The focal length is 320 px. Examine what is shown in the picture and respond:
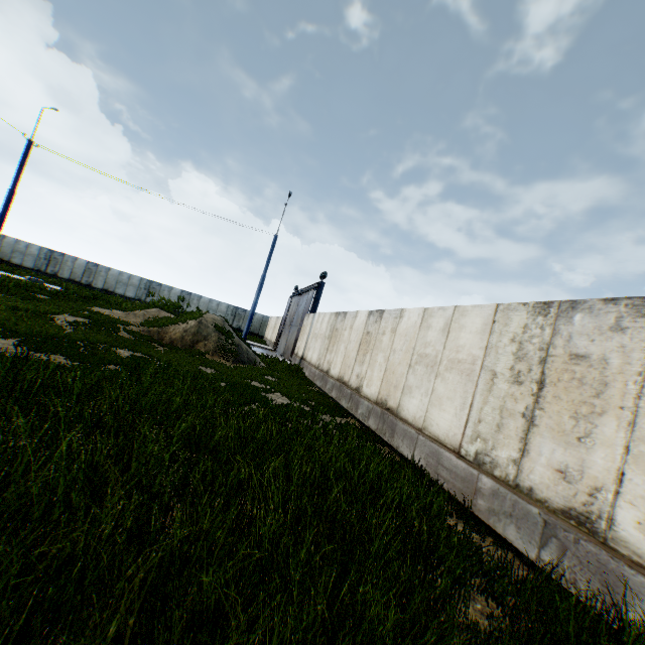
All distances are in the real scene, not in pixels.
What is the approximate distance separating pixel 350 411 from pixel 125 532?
9215mm

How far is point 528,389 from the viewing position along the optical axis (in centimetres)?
507

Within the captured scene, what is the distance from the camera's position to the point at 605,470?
383 cm

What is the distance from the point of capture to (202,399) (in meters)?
6.81

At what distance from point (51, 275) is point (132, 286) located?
8559mm

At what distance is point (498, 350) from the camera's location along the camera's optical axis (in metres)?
5.86

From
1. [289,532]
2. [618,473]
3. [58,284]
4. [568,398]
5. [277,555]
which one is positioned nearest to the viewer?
[277,555]

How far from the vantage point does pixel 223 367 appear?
12867mm

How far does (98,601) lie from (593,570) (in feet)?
15.9

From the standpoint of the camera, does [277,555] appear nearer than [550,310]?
Yes

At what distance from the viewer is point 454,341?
23.2 ft

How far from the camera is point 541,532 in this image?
424 centimetres

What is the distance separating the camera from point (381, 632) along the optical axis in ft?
6.75

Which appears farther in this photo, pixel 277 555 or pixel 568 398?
pixel 568 398

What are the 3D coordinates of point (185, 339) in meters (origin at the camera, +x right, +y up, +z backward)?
(-6.14, -0.75, -14.50)

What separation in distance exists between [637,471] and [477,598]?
2241mm

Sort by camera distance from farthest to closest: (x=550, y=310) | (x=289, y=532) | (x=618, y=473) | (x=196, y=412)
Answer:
1. (x=196, y=412)
2. (x=550, y=310)
3. (x=618, y=473)
4. (x=289, y=532)

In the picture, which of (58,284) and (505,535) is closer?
(505,535)

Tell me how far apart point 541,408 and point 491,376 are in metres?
1.11

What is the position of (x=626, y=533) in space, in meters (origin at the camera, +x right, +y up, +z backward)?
(3.29, -2.28, -3.49)

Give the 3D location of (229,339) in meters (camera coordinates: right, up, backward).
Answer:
(-4.47, -0.80, -15.46)

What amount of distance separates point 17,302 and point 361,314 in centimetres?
1184

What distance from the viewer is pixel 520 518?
4.55 m
